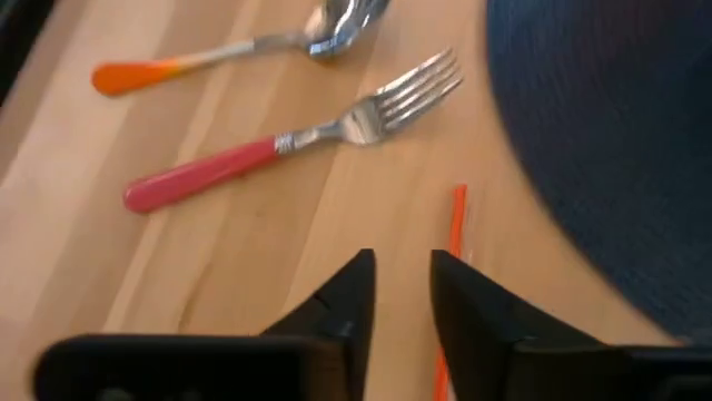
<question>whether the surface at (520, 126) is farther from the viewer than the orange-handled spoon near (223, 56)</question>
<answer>no</answer>
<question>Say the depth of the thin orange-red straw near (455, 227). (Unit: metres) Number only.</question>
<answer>0.177</answer>
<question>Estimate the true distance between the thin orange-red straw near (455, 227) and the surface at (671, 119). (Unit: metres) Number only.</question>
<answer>0.120</answer>
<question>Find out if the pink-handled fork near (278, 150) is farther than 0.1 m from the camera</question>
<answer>yes</answer>
